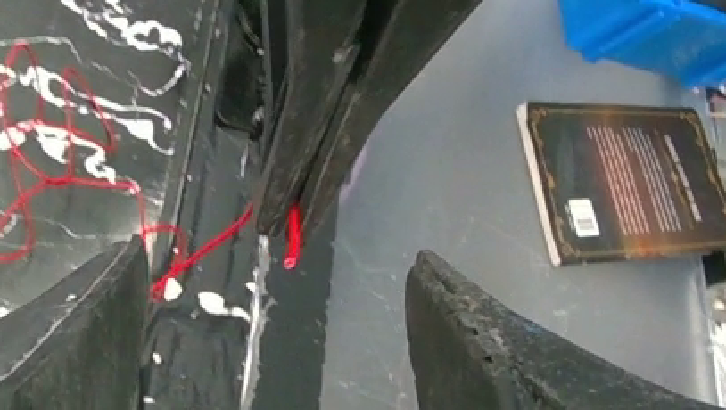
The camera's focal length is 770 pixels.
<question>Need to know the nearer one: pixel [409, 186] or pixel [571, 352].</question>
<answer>pixel [571, 352]</answer>
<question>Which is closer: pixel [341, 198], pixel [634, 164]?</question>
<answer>pixel [341, 198]</answer>
